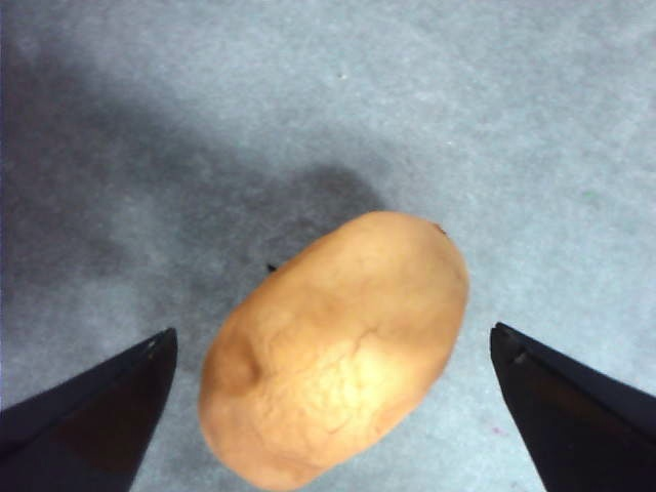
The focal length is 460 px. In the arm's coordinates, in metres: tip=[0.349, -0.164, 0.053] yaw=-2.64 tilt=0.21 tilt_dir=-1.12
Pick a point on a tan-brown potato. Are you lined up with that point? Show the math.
Tan-brown potato: at (338, 349)
Where the gripper would land: (335, 340)
Offset right in the picture ≈ 0.001 m
Offset up in the picture ≈ 0.003 m
Picture right, in the arm's axes = (cos(yaw), sin(yaw)) = (cos(-2.64), sin(-2.64)) = (-0.877, -0.481)
Picture up, in the arm's axes = (-sin(yaw), cos(yaw)) = (0.481, -0.877)
Move = offset right × picture right + offset up × picture up = 0.001 × (-0.877, -0.481) + 0.003 × (0.481, -0.877) = (0.001, -0.003) m
Target = tip + move = (0.349, -0.164) + (0.001, -0.003) = (0.350, -0.167) m
Length of the move = √(0.001² + (-0.003)²) = 0.003 m
Lined up (within 0.02 m)? 0.003 < 0.02, so yes
